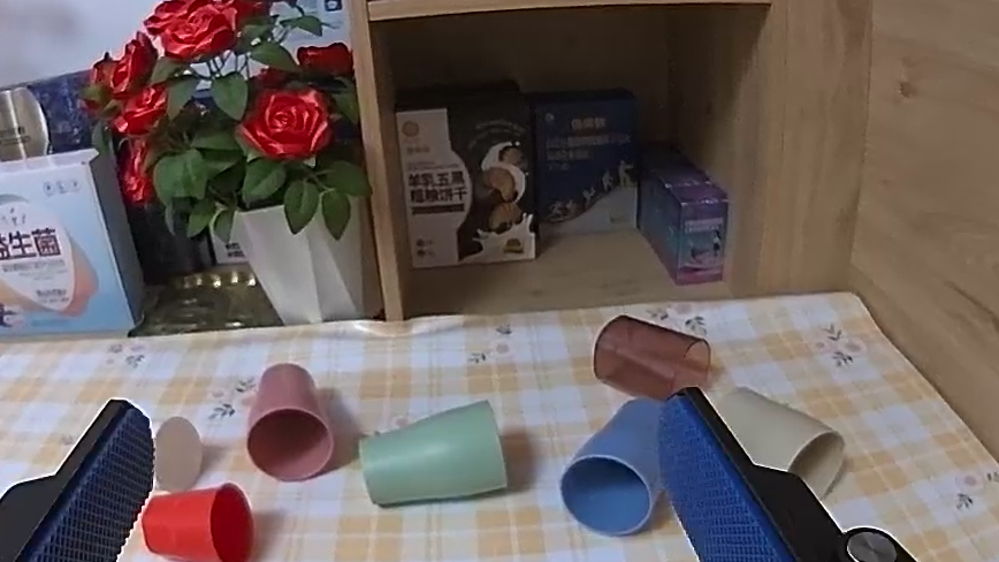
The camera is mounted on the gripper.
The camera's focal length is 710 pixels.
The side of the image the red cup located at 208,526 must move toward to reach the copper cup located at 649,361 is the right.
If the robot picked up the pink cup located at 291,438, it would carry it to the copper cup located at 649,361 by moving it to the right in the frame.
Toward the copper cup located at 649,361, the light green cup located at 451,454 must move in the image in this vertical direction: up.
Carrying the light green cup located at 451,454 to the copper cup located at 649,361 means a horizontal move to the right in the frame.
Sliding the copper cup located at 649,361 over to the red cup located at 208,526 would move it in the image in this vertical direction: down.
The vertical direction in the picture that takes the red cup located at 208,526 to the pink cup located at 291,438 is up.
